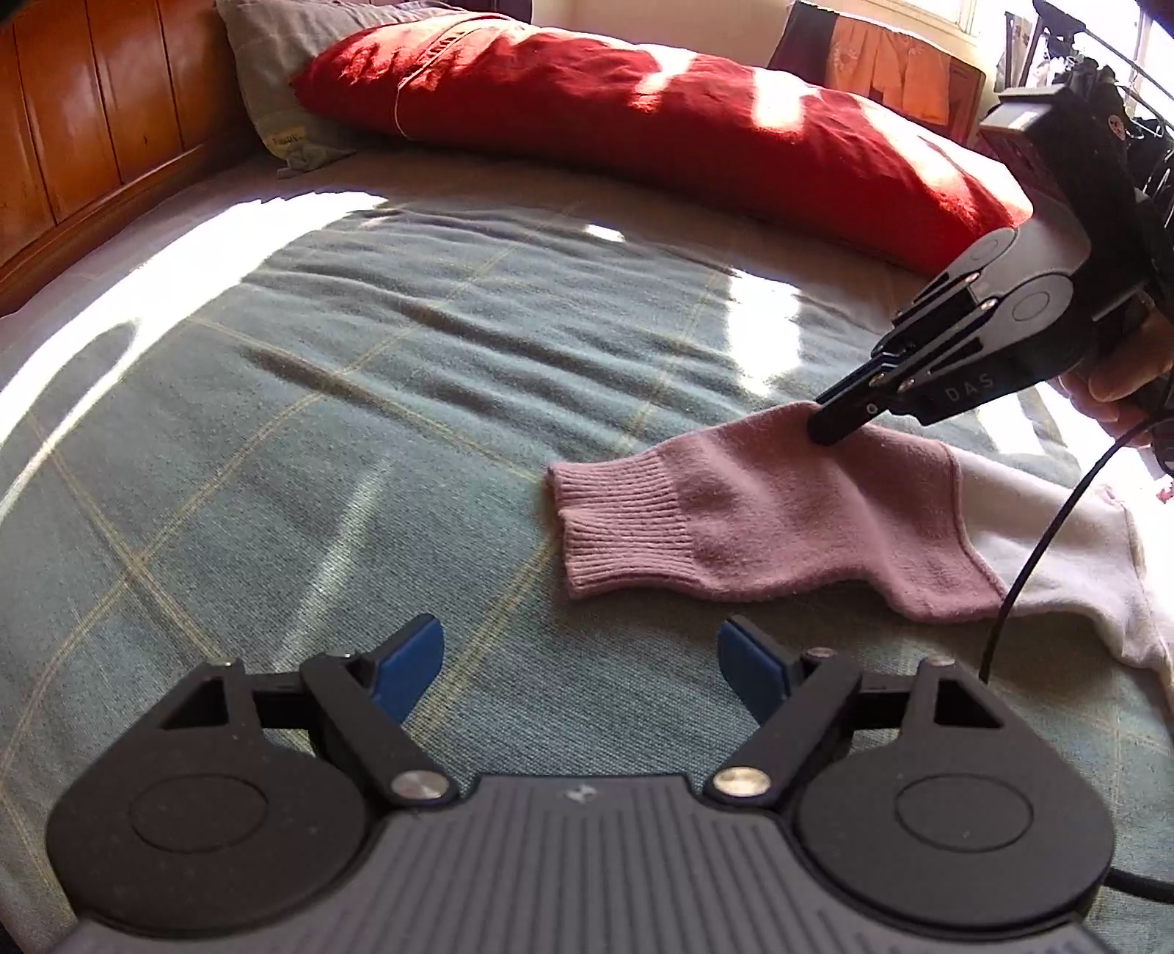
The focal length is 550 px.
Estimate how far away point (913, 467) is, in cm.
23.2
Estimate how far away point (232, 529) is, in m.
0.21
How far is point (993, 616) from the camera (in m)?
0.20
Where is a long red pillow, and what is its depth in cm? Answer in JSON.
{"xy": [776, 147], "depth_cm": 43.9}
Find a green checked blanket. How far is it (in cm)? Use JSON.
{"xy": [287, 419], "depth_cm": 25.4}
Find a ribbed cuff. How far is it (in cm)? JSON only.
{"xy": [625, 531], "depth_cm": 22.1}
